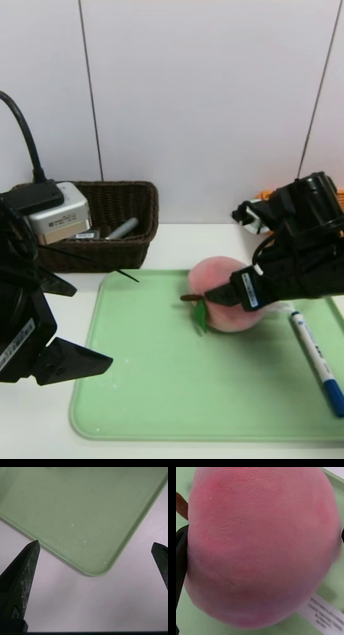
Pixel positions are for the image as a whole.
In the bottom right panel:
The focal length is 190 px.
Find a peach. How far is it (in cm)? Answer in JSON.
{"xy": [262, 532], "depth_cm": 9.2}
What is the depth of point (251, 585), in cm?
9.1
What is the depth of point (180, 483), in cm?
18.6
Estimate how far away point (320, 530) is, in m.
0.10
